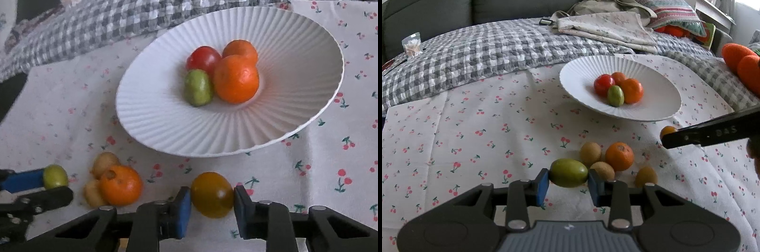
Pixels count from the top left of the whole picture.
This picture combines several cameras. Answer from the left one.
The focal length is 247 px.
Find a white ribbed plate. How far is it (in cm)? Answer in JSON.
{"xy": [294, 36], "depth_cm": 22.8}
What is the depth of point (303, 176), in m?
0.17
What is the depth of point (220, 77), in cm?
20.5
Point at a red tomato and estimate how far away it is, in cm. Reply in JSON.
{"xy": [202, 60], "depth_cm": 23.0}
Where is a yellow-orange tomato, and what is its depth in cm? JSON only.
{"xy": [212, 193], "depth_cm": 13.0}
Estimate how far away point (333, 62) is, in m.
0.18
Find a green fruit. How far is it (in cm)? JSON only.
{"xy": [198, 87], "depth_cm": 21.4}
